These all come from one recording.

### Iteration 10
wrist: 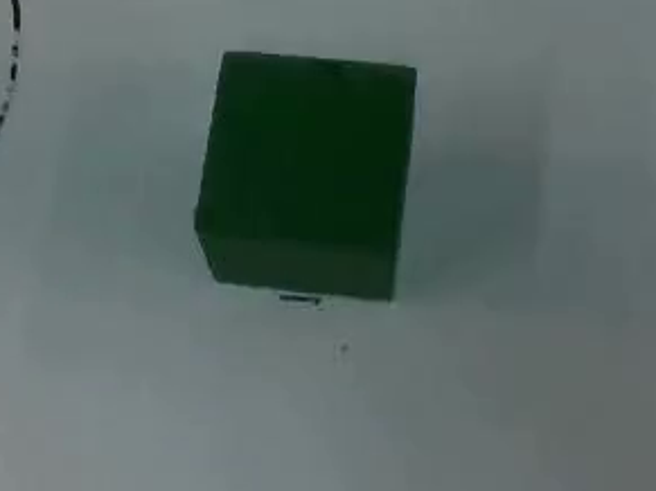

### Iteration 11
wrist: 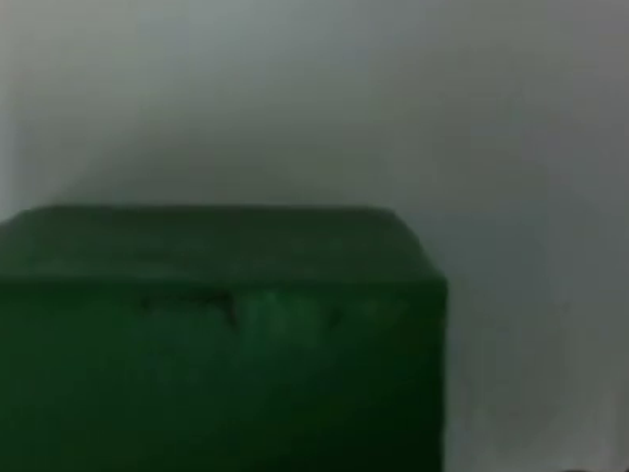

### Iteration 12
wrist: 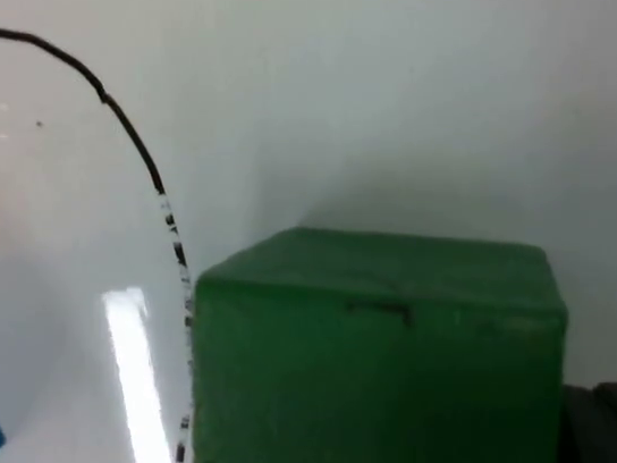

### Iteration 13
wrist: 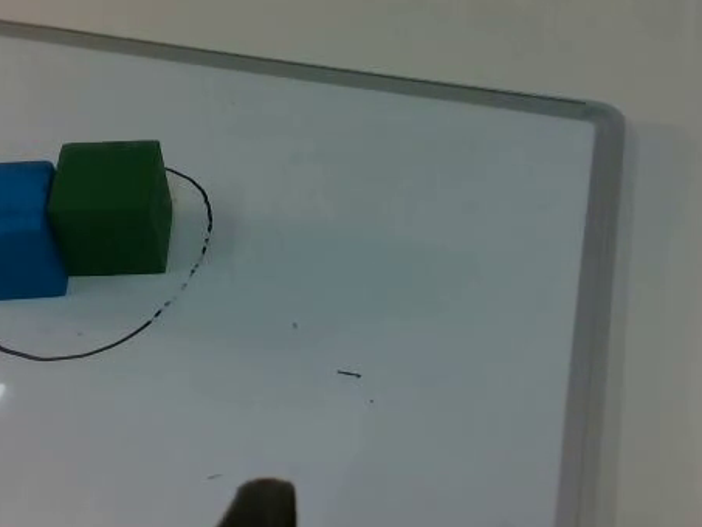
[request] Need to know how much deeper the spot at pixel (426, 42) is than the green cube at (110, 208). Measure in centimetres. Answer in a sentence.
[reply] Behind the green cube at (110, 208), at a greater camera distance, sits the spot at pixel (426, 42), by 17.9 cm.
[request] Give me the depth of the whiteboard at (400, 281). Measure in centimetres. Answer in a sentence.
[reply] Along the camera's viewing axis, the whiteboard at (400, 281) is 48.2 cm out.
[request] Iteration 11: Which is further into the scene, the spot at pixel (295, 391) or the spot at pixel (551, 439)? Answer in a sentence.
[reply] Between the spot at pixel (295, 391) and the spot at pixel (551, 439), the more distant from the lens is the spot at pixel (551, 439).
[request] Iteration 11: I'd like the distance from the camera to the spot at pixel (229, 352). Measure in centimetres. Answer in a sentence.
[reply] The spot at pixel (229, 352) appears at a camera distance of 8.5 cm.
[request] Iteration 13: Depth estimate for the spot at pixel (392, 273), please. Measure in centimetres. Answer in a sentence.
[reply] The estimated depth of the spot at pixel (392, 273) from the camera is 48.6 cm.
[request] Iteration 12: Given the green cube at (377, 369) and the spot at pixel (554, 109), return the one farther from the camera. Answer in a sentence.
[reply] Of the green cube at (377, 369) and the spot at pixel (554, 109), the one with the larger depth is the spot at pixel (554, 109).
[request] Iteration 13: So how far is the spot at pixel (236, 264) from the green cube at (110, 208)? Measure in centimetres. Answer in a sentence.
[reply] The straight-line distance between the spot at pixel (236, 264) and the green cube at (110, 208) is 7.4 cm.
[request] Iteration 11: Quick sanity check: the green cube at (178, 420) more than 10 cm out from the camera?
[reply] no
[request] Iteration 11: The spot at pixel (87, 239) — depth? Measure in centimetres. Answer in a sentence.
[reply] The spot at pixel (87, 239) appears at a camera distance of 10.9 cm.
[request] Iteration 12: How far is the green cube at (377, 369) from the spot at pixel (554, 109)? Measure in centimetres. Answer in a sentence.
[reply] The 3D distance between the green cube at (377, 369) and the spot at pixel (554, 109) comes to 6.5 cm.
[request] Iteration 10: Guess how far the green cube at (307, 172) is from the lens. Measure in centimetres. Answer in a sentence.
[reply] The camera is separated from the green cube at (307, 172) by 32.9 cm.
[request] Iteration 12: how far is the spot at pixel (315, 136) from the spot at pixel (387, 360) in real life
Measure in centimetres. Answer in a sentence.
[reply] The spot at pixel (387, 360) and the spot at pixel (315, 136) sit about 6.2 cm from each other.
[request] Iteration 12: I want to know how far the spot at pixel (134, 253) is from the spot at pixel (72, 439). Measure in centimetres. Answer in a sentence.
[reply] Measured in 3D, the distance from the spot at pixel (134, 253) to the spot at pixel (72, 439) is 4.9 cm.
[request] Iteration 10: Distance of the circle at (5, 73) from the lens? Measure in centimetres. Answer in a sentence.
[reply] The camera sees the circle at (5, 73) at a depth of 39.9 cm.
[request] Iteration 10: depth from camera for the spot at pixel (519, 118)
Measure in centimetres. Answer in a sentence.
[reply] The photo places the spot at pixel (519, 118) at a depth of 38.7 cm.
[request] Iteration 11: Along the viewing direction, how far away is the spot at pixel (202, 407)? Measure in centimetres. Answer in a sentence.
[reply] The camera sees the spot at pixel (202, 407) at a depth of 8.6 cm.
